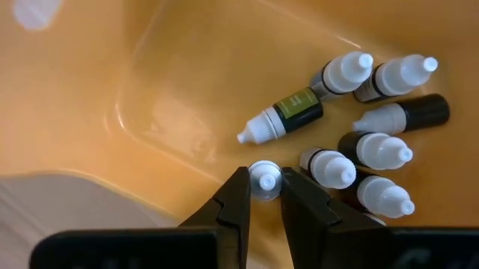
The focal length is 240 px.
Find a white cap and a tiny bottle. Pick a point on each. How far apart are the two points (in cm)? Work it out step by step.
White cap: at (383, 197), depth ~ 10.9 cm
Tiny bottle: at (403, 74), depth ~ 10.8 cm
Offset across the image ~ 5.6 cm
Depth offset = 10.9 - 10.8 = 0.1 cm
Distance = sqrt(offset across the image**2 + depth offset**2) = sqrt(5.6**2 + 0.1**2) = 5.6 cm
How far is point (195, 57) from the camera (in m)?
0.14
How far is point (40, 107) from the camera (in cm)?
9.8
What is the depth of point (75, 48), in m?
0.11
